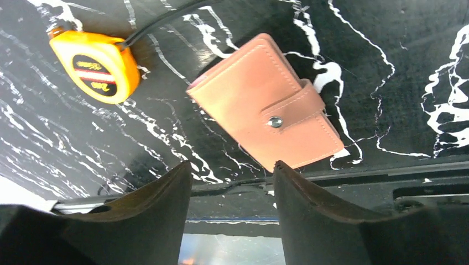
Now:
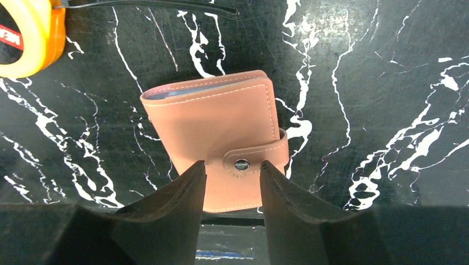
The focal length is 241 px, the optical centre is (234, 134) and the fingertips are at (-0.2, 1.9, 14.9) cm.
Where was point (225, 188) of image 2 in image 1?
[275, 147]
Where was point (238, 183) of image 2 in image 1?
[282, 140]
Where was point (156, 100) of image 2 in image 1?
[194, 87]
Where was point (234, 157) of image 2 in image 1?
[267, 117]
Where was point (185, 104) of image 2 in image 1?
[212, 83]
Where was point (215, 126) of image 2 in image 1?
[241, 94]
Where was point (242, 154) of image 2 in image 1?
[272, 112]
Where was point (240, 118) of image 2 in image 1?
[257, 80]
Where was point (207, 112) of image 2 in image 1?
[230, 84]
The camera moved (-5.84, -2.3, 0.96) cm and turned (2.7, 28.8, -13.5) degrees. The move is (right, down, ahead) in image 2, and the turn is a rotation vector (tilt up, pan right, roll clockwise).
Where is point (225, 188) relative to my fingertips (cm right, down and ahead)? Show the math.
Same point in image 1: (275, 147)
Lens distortion: small
Without the rotation = (275, 147) rotated by (-2.7, -28.8, 13.5) degrees = (145, 154)
Disparity in x = 145 − 225 = -80 px
Pixels from centre = 145 − 234 = -89 px
Depth = (focal length × move right − pixels from centre × move ahead) / disparity = (241 × (-5.84) − (-89) × 0.96) / (-80) = (-1407.44 − (-85.44)) / (-80) = -1322 / (-80) = 16.5 cm
Right of the camera = (x − centre x) × depth / focal length = (225 − 234) × 16.5 / 241 = -0.6 cm
Down from the camera = (y − centre y) × depth / focal length = (188 − 134) × 16.5 / 241 = 3.7 cm
Offset = (right, down, depth) − fingertips = (-0.6, 3.7, 16.5) − (-0.2, 1.9, 14.9) = (-0.4, 1.8, 1.6) cm
Between the fingers? no
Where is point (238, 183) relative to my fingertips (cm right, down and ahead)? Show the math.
Same point in image 1: (282, 140)
Lens distortion: small
Without the rotation = (282, 140) rotated by (-2.7, -28.8, 13.5) degrees = (155, 148)
Disparity in x = 155 − 238 = -83 px
Pixels from centre = 155 − 234 = -79 px
Depth = (focal length × move right − pixels from centre × move ahead) / disparity = (241 × (-5.84) − (-79) × 0.96) / (-83) = (-1407.44 − (-75.84)) / (-83) = -1331.6 / (-83) = 16.0 cm
Right of the camera = (x − centre x) × depth / focal length = (238 − 234) × 16.0 / 241 = 0.3 cm
Down from the camera = (y − centre y) × depth / focal length = (183 − 134) × 16.0 / 241 = 3.3 cm
Offset = (right, down, depth) − fingertips = (0.3, 3.3, 16.0) − (-0.2, 1.9, 14.9) = (0.5, 1.4, 1.1) cm
Between the fingers? maybe
